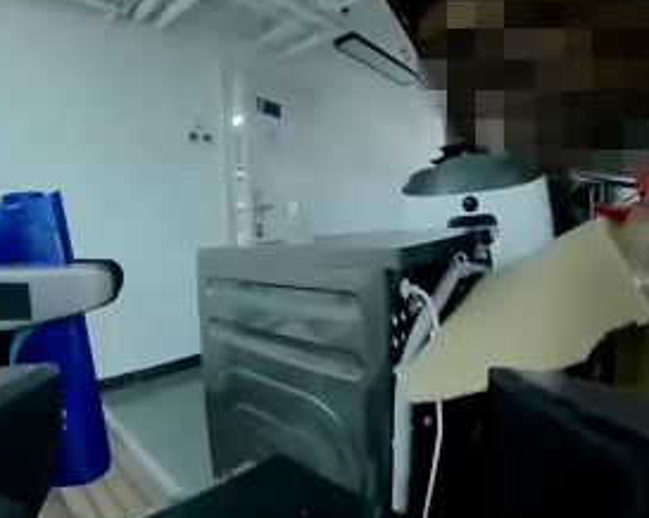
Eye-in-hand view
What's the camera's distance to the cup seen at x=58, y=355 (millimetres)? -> ~168 mm
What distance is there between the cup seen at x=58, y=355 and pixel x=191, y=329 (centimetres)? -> ~214.4 cm
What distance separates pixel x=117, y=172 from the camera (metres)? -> ~1.755 m
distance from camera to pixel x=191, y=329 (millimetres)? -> ~2164 mm
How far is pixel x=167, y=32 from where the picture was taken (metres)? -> ~1.897 m
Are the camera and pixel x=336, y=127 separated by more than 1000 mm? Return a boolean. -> True
